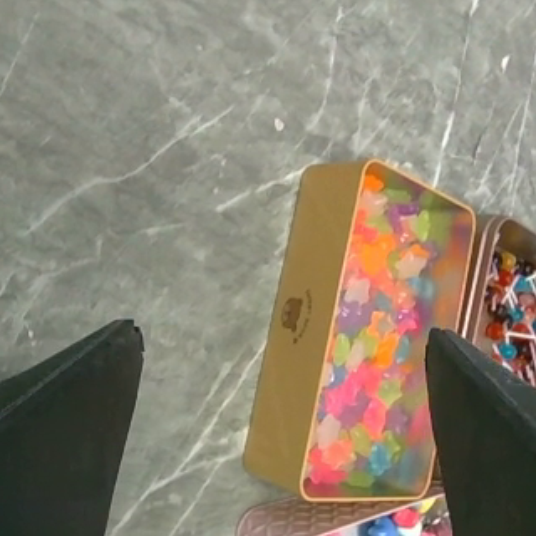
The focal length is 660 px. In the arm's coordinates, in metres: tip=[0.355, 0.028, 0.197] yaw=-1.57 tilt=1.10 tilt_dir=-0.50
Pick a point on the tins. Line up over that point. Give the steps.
Tins: pixel (379, 325)
Going straight down, the gripper lands at: (6, 305)
Offset right in the picture ≈ 0.228 m
Offset up in the picture ≈ -0.018 m
Picture right, in the arm's axes = (cos(yaw), sin(yaw)) = (cos(-1.57), sin(-1.57)) = (0.001, -1.000)
Picture up, in the arm's axes = (-sin(yaw), cos(yaw)) = (1.000, 0.001)
Move = offset right * picture right + offset up * picture up = 0.228 * (0.001, -1.000) + (-0.018) * (1.000, 0.001) = (-0.018, -0.228) m
Target = tip + move = (0.355, 0.028) + (-0.018, -0.228) = (0.337, -0.200) m
Distance to move = sqrt((-0.018)^2 + (-0.228)^2) = 0.229 m
Already lined up (within 0.02 m)? 0.229 >= 0.02, so no
